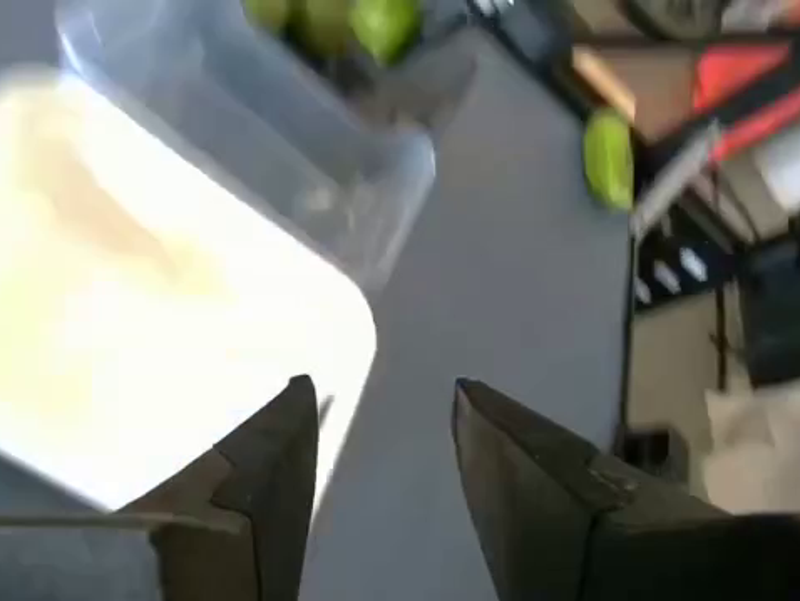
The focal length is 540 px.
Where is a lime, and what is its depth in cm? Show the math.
Position in the image: (384, 34)
Endpoints: (355, 32), (415, 32)
Size in the image = 415 - 355 = 60 px
Real size: about 3.9 cm
Distance from the camera = focal length * real size / size in the image = 540 * 3.9 / 60 = 35.1 cm
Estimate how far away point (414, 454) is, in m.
0.347
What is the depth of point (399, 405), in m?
0.356
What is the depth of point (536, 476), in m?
0.070
